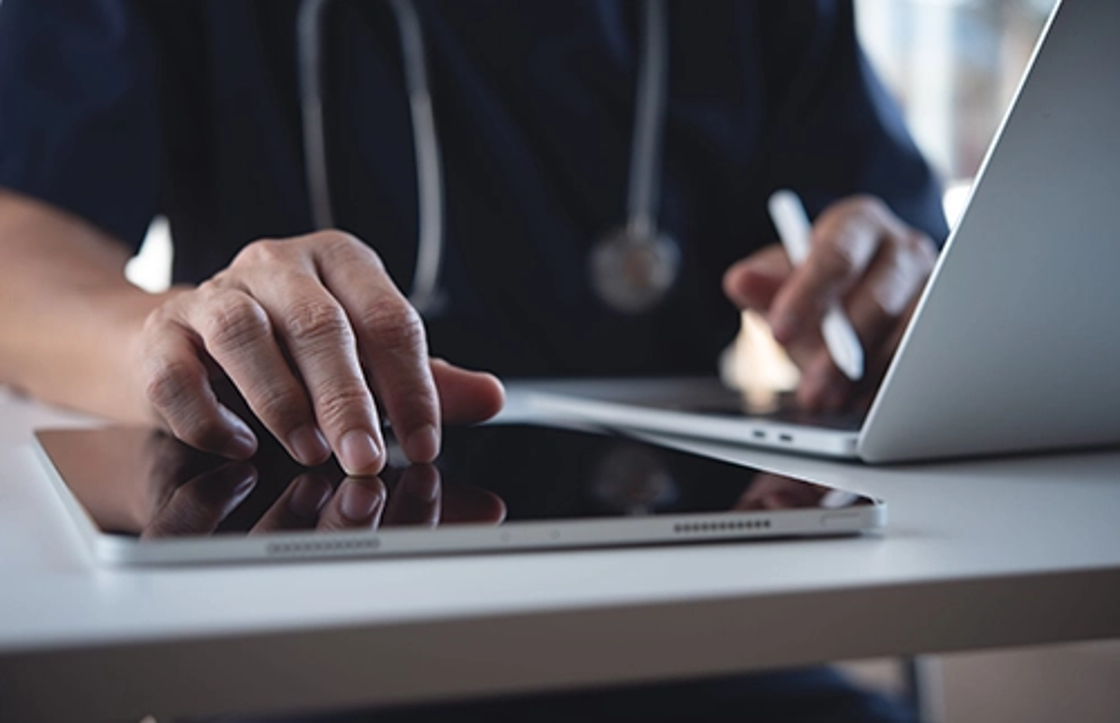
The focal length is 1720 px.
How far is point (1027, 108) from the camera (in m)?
0.44
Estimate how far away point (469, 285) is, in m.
0.84
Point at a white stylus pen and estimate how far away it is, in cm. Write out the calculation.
Position in the image: (796, 254)
Opposite edges: (778, 191), (859, 379)
Size in the image = sqrt((859 - 778)**2 + (379 - 191)**2) = 205 px
True size ~ 8.2 cm
Depth = focal length * true size / size in the image = 1720 * 8.2 / 205 = 68.8 cm
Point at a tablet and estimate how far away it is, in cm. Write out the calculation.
Position in the image: (426, 498)
Opposite edges: (63, 498), (883, 511)
Size in the image = sqrt((883 - 63)**2 + (511 - 498)**2) = 820 px
True size ~ 19.8 cm
Depth = focal length * true size / size in the image = 1720 * 19.8 / 820 = 41.5 cm
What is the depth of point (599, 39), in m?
0.83
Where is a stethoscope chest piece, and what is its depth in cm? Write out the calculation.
Position in the image: (635, 269)
Opposite edges: (596, 292), (677, 245)
Size in the image = sqrt((677 - 596)**2 + (292 - 245)**2) = 94 px
True size ~ 4.5 cm
Depth = focal length * true size / size in the image = 1720 * 4.5 / 94 = 82.3 cm
